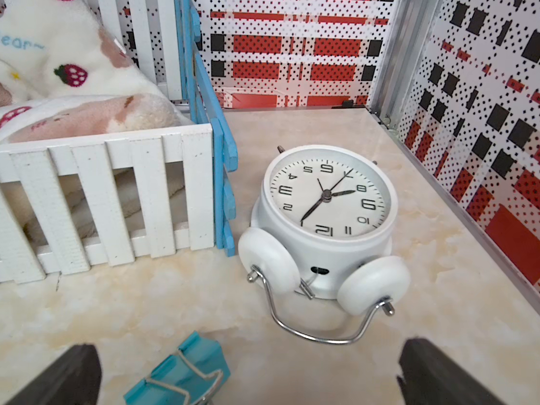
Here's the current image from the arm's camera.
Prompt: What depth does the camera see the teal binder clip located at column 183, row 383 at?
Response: Roughly 17.1 cm

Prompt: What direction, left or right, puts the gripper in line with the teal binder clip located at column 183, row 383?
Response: Left

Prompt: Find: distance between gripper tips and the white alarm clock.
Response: Roughly 12.8 cm

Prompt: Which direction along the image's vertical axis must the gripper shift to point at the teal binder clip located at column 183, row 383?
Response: Down

